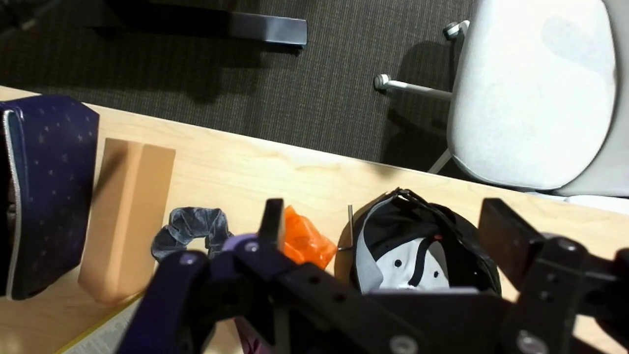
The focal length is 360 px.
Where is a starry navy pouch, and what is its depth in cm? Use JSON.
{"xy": [49, 122], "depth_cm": 31.6}
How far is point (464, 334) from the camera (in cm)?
8.3
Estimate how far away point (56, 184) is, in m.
0.322
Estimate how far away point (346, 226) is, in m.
0.471
